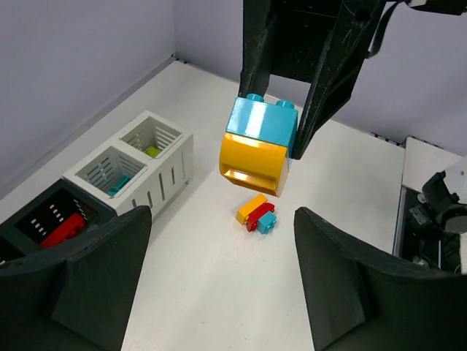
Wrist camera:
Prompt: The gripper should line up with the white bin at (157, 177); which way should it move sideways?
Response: left

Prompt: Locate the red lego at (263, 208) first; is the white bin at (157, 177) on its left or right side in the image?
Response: left

